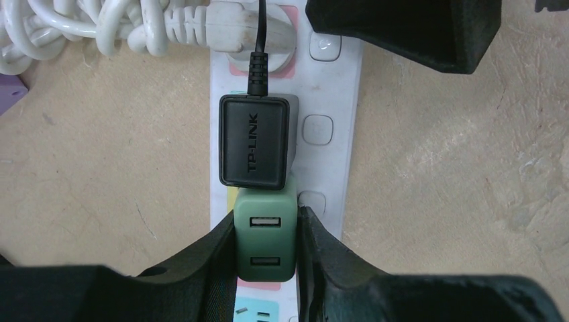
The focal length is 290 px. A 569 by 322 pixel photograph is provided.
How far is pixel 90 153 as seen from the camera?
0.205 meters

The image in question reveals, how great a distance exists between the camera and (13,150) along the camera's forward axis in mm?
213

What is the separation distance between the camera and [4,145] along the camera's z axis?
213mm

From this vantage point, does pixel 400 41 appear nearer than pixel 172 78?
Yes

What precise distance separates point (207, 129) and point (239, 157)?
0.091 metres

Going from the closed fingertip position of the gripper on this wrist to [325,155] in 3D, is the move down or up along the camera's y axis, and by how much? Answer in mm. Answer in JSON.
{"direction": "up", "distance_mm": 29}

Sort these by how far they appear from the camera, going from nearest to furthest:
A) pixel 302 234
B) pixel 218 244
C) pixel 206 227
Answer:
pixel 218 244, pixel 302 234, pixel 206 227

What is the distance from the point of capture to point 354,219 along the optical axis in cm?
19.1

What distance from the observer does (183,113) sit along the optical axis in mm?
189

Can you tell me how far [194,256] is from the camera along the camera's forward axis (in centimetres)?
8.6

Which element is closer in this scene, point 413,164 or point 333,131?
point 333,131

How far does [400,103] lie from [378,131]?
0.020 meters

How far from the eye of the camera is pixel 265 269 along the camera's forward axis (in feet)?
0.396

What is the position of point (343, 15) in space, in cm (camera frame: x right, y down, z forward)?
(2.2, -6.0, 11.6)

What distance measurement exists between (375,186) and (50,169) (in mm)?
235

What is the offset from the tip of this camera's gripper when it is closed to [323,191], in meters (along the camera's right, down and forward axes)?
(0.028, -0.008, 0.018)

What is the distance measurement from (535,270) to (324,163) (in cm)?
15.7

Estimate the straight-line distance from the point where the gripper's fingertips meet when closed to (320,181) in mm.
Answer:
33

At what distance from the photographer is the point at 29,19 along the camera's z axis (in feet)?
0.471

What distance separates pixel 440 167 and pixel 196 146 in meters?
0.157

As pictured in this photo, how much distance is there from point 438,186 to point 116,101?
218 mm

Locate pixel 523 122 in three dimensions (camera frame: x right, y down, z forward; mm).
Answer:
(135, -24, 164)

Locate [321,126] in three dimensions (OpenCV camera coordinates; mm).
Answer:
(17, -20, 152)

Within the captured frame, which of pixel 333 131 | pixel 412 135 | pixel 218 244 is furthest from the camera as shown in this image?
pixel 412 135

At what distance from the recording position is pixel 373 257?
196 mm

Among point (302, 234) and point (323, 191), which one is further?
point (323, 191)

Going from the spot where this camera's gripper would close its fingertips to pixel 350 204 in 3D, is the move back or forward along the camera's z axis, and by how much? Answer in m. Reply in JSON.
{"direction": "forward", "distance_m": 0.041}
